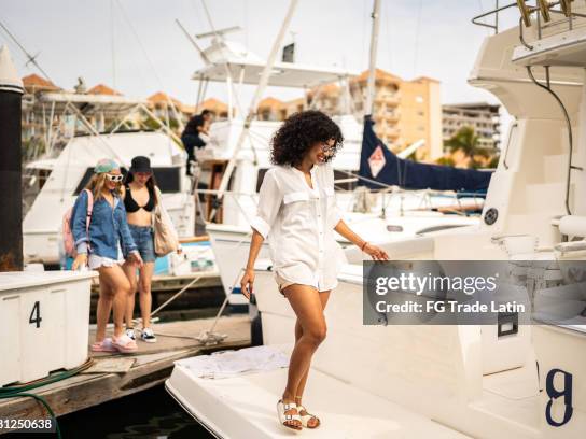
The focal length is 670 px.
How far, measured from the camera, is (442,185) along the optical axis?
10.5 meters

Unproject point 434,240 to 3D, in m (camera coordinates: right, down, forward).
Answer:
(1.39, 0.21, 6.59)

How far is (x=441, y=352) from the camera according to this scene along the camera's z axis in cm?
410

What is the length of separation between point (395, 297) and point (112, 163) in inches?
112

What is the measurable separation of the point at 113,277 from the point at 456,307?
10.0ft

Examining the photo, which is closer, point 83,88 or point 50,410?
point 50,410

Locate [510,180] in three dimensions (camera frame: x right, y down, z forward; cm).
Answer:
(196, -36, 604)

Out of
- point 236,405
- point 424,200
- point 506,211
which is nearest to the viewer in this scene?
point 236,405

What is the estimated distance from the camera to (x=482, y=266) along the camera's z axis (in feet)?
19.7

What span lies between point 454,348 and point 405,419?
574mm

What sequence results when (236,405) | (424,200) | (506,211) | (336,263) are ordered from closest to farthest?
(336,263) < (236,405) < (506,211) < (424,200)

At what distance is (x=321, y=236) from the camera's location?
377cm

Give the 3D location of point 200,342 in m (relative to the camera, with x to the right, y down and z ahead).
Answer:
(-0.93, 1.25, 6.80)

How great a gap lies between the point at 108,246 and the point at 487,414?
3.44m

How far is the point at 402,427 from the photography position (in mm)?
4064

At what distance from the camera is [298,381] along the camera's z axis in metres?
3.79

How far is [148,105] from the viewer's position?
56.4 feet

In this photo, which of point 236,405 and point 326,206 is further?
point 236,405

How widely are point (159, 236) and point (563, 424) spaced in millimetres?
4194

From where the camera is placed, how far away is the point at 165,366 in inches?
245

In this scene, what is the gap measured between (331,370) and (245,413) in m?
0.87

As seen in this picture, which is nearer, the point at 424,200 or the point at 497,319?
the point at 497,319

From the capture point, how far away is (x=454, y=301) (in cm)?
407
